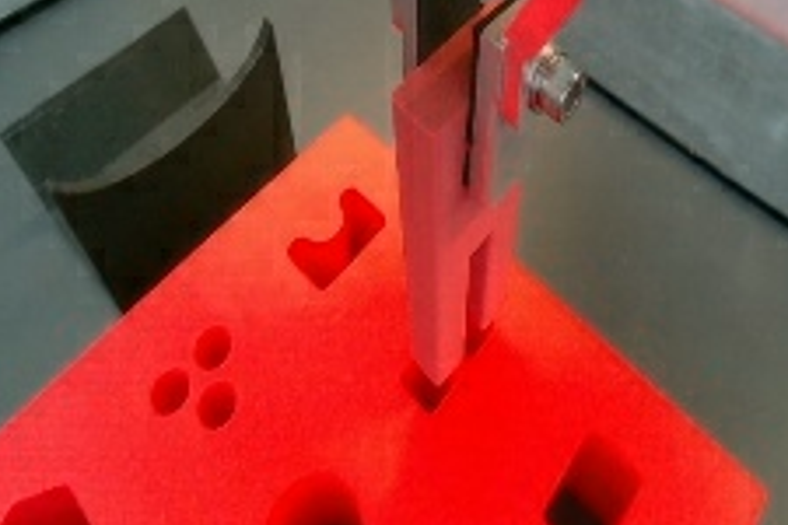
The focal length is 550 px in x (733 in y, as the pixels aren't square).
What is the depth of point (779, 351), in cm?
28.4
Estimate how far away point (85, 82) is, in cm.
31.9
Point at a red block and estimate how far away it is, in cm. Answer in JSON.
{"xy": [162, 512], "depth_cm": 19.3}
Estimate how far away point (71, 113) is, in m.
0.315
